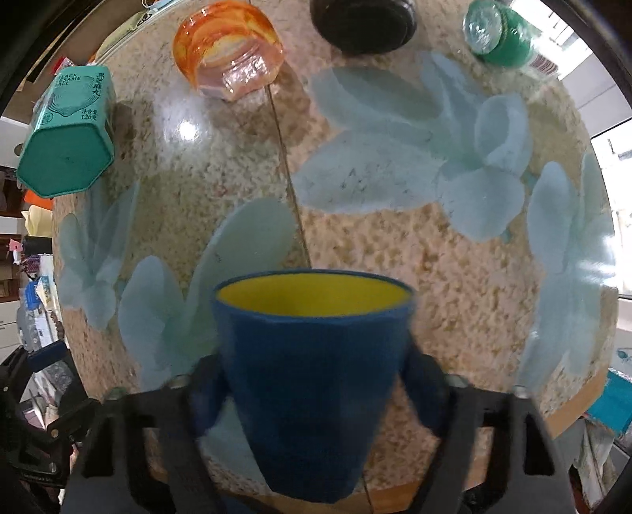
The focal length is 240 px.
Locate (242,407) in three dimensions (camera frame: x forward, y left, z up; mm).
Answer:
(78, 28, -52)

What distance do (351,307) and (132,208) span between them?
17.5 centimetres

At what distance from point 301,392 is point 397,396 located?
93 mm

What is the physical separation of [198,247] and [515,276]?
0.20m

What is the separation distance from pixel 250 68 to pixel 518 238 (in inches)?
7.85

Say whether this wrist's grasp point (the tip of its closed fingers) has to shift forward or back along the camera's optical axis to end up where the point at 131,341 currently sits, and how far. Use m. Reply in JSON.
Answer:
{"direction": "forward", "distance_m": 0.020}

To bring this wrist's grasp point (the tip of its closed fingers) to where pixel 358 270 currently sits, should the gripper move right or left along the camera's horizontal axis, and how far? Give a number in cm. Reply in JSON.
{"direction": "right", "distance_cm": 2.1}

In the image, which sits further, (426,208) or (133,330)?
(133,330)

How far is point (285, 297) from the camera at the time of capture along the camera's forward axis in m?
0.11

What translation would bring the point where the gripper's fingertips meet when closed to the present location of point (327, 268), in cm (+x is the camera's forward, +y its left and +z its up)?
(0.1, -0.4, 3.7)

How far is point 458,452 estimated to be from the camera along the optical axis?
42mm

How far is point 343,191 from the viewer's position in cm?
12.8

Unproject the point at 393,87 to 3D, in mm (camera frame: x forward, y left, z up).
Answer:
(120, -49, 119)

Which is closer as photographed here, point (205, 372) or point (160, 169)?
point (205, 372)

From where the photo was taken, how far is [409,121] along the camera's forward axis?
0.12m

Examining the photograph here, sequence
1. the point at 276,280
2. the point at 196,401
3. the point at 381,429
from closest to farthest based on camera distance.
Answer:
1. the point at 196,401
2. the point at 276,280
3. the point at 381,429

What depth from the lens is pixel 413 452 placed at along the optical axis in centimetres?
13.0

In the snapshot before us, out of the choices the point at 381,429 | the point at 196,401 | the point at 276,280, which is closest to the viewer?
the point at 196,401

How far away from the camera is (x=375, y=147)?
124mm

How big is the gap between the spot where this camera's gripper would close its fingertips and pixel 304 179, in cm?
8.7

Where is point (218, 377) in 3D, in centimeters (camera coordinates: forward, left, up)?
(8.1, 3.8, -4.1)

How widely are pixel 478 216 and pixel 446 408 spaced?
110mm

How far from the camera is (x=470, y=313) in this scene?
123 mm

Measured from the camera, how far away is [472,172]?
0.390ft

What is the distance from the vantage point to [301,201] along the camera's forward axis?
13.0 cm

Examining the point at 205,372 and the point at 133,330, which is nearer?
the point at 205,372

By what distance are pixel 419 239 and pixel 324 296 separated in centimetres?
6.1
